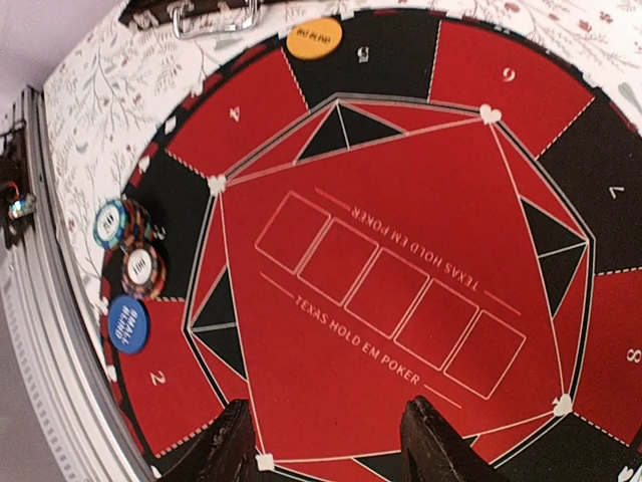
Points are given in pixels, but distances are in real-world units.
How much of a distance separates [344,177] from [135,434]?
268 mm

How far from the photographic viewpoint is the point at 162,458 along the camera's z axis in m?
0.217

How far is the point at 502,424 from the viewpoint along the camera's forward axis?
17.1cm

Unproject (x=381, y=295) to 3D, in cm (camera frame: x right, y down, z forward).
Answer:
(3.6, 3.5, 20.6)

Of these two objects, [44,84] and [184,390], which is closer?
[184,390]

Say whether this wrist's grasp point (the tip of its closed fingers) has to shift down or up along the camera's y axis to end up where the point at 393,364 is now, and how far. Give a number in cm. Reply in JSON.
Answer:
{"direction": "down", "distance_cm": 2.4}

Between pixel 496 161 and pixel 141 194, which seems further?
pixel 141 194

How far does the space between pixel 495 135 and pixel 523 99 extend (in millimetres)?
42

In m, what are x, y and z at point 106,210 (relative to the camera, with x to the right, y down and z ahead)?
(-0.170, -0.022, 0.232)

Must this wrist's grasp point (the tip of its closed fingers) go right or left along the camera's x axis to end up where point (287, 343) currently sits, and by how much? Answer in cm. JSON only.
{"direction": "left", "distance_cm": 2.4}

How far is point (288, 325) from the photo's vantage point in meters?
0.216

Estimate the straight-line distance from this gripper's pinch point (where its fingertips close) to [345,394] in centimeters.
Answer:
11.5

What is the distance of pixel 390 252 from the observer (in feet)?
0.690

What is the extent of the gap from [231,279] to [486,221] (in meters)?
0.175

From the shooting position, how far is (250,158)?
0.248m

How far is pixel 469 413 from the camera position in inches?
7.02

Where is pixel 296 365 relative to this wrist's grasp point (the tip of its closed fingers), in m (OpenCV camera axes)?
(-0.018, 0.029, 0.116)

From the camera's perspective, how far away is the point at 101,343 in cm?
24.9

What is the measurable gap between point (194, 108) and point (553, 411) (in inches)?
14.21

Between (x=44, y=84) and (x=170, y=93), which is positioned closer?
(x=170, y=93)

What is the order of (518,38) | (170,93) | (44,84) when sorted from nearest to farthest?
(518,38) < (170,93) < (44,84)

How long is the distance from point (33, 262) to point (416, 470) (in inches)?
16.89

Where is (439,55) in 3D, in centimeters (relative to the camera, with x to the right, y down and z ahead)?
(9.1, -14.2, 23.0)

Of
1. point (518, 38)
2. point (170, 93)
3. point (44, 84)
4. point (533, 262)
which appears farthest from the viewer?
point (44, 84)

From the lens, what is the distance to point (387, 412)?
0.191 metres

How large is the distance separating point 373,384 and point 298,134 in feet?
0.588

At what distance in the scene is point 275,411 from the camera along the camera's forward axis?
8.12 inches
